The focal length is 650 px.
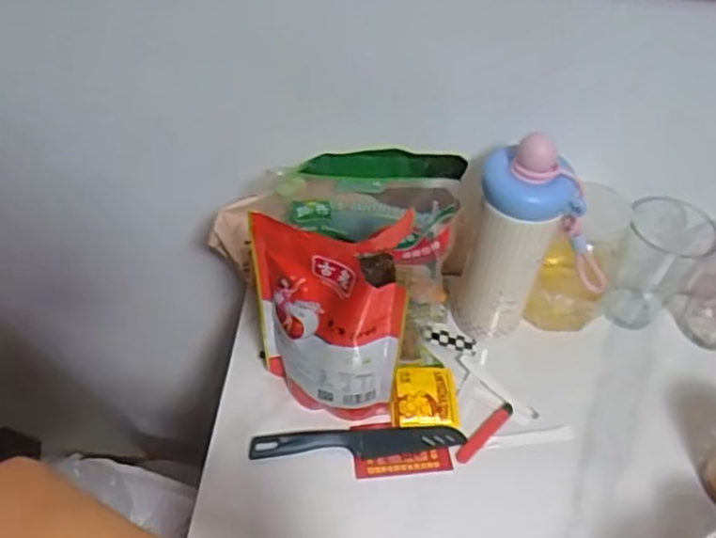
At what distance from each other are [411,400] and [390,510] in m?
0.106

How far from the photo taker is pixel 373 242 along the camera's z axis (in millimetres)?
489

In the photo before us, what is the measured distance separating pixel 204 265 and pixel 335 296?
0.322 metres

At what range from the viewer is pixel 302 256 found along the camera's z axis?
513 mm

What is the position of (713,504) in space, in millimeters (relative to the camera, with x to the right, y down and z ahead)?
(318, 210, 583)

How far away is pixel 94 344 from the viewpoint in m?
0.880

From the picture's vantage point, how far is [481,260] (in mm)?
627

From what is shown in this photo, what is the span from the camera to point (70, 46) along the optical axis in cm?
64.2

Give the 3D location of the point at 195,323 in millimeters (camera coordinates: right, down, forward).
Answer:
(-209, 70, 842)

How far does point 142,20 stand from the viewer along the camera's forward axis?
1.962 feet

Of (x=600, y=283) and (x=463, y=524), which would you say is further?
(x=600, y=283)

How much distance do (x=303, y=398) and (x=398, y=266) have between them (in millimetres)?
159

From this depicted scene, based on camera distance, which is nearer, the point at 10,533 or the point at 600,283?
the point at 10,533

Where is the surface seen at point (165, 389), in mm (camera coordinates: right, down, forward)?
(-277, 174, 939)

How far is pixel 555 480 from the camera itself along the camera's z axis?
594 mm

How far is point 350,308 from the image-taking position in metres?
0.502

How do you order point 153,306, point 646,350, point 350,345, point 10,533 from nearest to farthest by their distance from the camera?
point 10,533, point 350,345, point 646,350, point 153,306

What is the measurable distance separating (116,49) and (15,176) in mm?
240

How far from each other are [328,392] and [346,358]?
58mm

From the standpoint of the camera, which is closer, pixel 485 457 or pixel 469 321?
pixel 485 457

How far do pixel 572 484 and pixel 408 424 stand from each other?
0.516 feet

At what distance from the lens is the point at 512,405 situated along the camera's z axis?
2.101 feet

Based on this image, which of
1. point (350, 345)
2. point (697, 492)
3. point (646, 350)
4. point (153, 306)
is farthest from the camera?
point (153, 306)
